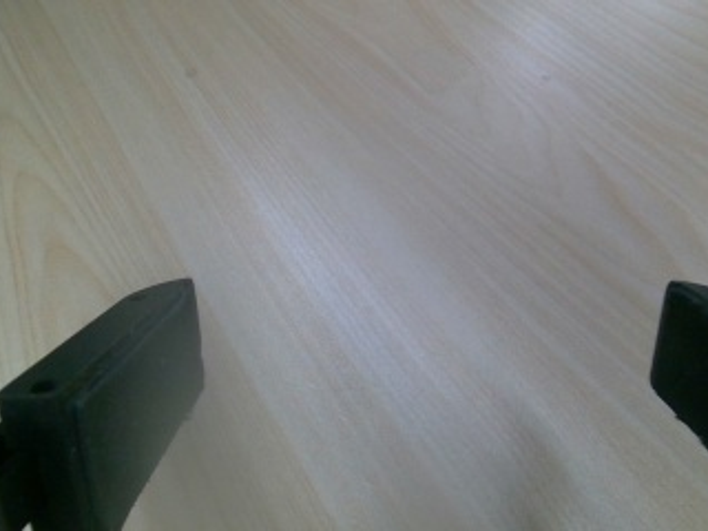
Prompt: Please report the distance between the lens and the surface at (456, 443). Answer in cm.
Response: 13.4 cm

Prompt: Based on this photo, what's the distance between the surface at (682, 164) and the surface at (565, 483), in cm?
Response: 13.3 cm

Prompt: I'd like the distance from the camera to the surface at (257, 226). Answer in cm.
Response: 17.6 cm

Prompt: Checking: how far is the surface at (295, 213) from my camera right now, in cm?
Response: 17.8 cm

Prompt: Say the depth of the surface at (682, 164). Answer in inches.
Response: 7.1 in

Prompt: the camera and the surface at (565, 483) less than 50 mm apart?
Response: No

